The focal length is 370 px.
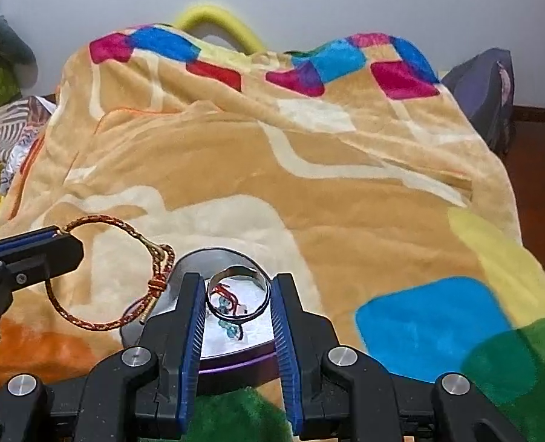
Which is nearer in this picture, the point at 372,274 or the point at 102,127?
the point at 372,274

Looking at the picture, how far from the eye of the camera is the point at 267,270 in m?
0.27

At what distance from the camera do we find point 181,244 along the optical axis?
0.30 m

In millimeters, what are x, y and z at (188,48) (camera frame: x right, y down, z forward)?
(-167, -354, 695)

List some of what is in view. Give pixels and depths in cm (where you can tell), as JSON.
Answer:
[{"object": "silver ring", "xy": [238, 291]}, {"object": "patchwork blanket", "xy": [305, 169], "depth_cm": 34.2}, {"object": "braided bracelet", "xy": [114, 275]}]

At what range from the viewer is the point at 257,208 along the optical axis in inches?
12.55

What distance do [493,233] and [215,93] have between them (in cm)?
44.8

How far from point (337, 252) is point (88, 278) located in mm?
198

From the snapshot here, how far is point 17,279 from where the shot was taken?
127mm

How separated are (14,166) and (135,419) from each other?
752 millimetres

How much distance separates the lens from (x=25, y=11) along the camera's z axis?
124.2 cm

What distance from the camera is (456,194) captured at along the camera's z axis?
15.18 inches

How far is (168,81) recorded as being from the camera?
0.58m

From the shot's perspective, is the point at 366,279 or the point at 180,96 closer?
the point at 366,279

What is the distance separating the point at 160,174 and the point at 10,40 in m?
1.60

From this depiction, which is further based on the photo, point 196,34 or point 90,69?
point 196,34

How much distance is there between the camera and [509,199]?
446 mm

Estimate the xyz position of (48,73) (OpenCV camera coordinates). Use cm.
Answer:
(-107.9, -71.0, 147.8)
